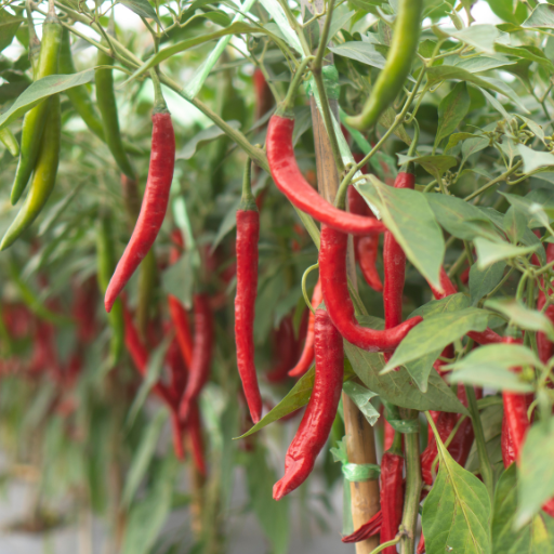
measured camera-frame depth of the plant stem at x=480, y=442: 46.3 cm
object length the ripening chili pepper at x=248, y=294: 16.2 cm
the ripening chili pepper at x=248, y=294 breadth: 1.3 cm
